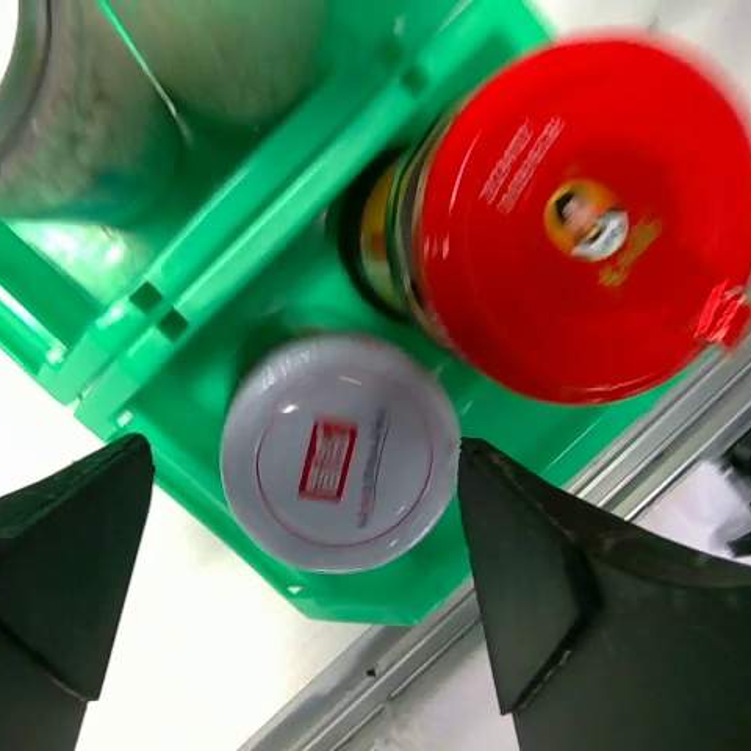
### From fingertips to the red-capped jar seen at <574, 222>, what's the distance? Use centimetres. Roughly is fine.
Roughly 8 centimetres

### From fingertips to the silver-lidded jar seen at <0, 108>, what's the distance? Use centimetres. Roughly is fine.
Roughly 9 centimetres

